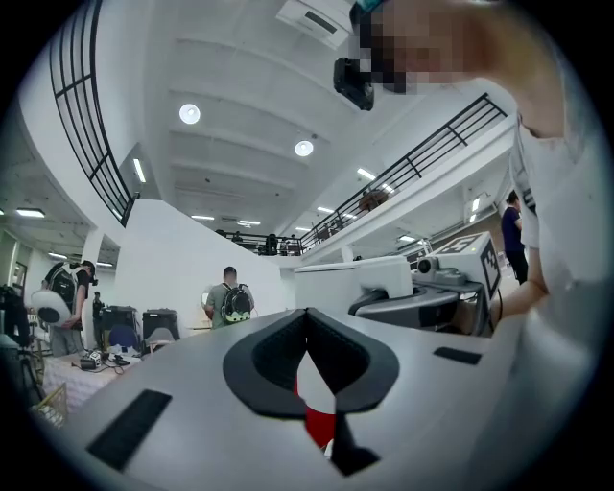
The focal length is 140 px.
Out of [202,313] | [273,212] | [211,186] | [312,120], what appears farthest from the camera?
[273,212]

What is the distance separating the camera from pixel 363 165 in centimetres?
429.2

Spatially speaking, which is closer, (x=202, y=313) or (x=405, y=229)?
(x=202, y=313)

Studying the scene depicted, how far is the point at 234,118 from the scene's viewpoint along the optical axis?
2649 mm

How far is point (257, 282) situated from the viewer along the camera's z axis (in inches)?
122.30

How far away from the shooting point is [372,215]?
126.59 inches

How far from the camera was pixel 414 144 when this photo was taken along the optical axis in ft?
9.178

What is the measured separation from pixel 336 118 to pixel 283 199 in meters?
3.438

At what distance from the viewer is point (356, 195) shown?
3.915 meters

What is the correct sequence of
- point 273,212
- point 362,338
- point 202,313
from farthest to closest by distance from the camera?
point 273,212
point 202,313
point 362,338

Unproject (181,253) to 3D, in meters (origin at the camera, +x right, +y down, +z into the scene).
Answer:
(-2.429, 0.206, 2.313)

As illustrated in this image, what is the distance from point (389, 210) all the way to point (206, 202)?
6107 mm

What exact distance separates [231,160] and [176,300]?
390.9 cm

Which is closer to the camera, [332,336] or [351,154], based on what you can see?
[332,336]

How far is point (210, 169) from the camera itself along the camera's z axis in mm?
3753

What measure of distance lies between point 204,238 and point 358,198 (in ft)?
13.617

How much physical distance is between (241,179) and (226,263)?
10.049 feet

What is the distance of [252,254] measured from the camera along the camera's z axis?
3.296m

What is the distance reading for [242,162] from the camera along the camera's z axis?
3.849 meters

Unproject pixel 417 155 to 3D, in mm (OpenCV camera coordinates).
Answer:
(2558, -2010, 2534)

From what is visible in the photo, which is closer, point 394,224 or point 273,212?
point 394,224

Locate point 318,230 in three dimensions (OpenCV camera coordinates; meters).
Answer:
(0.421, -0.452, 5.162)

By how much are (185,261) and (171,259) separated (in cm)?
28.6
